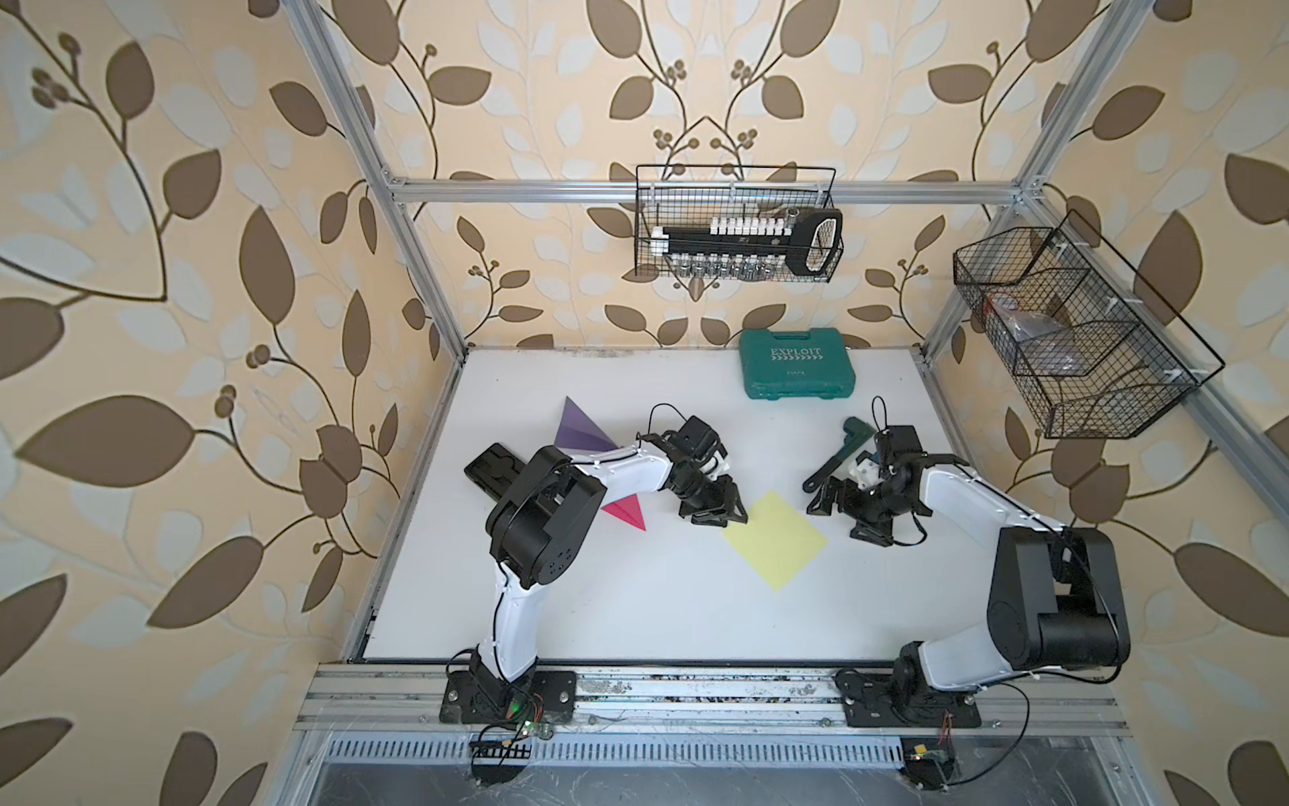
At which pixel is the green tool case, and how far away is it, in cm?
(814, 364), 114.3 cm
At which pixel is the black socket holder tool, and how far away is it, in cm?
(808, 242), 86.1 cm
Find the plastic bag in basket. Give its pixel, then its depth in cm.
(1045, 346), 71.4 cm
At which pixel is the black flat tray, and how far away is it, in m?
(495, 463), 1.008 m
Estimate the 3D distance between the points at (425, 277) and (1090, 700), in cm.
142.4
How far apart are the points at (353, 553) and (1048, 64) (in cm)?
142.1
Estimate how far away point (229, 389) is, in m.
0.627
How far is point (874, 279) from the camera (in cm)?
110.7
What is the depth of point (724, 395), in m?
1.137
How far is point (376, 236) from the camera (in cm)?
95.7
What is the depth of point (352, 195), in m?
0.874
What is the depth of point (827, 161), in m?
0.920
